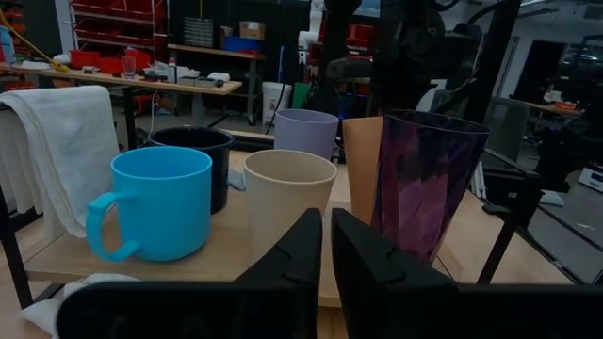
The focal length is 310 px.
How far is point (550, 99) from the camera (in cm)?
414.9
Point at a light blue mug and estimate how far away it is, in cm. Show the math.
Position in the image: (160, 194)
Edge pixels: (89, 203), (209, 203)
Span in pixels = 209 - 89 = 120 px
Actual span ≈ 9.8 cm
Depth = focal length · actual span / span in pixels = 310 · 9.8 / 120 = 25.3 cm
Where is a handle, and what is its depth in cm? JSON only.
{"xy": [101, 203], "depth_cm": 23.0}
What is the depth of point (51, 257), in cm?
28.1
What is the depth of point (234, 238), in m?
0.34
